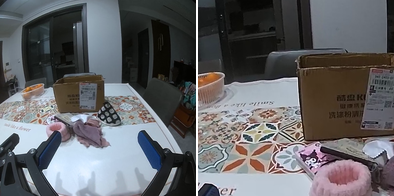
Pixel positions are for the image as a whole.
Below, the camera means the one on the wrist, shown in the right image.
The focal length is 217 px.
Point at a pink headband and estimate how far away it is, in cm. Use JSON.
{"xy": [340, 188], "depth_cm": 25.5}
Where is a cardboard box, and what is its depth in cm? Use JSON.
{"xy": [357, 95], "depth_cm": 39.0}
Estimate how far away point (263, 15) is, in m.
3.394
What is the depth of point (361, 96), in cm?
39.2
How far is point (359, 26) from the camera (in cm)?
148.2
